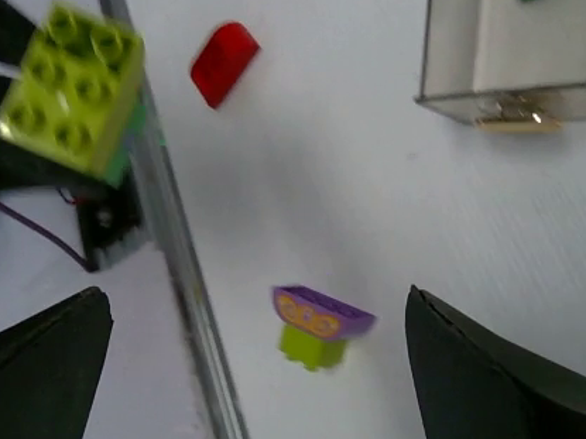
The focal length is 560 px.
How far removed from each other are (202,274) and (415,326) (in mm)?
337

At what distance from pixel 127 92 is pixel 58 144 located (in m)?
0.028

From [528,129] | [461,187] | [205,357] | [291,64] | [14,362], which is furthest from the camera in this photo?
[205,357]

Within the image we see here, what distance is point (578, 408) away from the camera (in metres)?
0.072

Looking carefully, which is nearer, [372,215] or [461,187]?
[461,187]

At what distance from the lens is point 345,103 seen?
37.7cm

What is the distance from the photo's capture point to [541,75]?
0.976 feet

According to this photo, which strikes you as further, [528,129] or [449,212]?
[449,212]

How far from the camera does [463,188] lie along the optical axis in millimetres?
321

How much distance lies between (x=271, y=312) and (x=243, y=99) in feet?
0.552

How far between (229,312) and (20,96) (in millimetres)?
284

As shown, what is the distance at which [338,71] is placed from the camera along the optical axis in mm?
383

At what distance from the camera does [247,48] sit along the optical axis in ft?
1.386

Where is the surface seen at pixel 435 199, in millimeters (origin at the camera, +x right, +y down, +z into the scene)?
(85, -12, 331)

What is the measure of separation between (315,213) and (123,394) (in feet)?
0.889

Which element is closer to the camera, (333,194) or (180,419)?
(333,194)

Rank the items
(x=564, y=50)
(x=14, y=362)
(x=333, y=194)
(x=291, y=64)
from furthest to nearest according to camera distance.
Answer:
(x=291, y=64), (x=333, y=194), (x=564, y=50), (x=14, y=362)

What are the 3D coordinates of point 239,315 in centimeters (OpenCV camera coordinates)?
(-4.2, 7.5, 42.7)

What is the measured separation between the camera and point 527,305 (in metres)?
0.294

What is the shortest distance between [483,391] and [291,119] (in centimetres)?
33.1

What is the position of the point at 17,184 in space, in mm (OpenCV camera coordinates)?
(-110, -14, 217)

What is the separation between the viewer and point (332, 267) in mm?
375

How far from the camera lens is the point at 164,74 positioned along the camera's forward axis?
0.506 meters
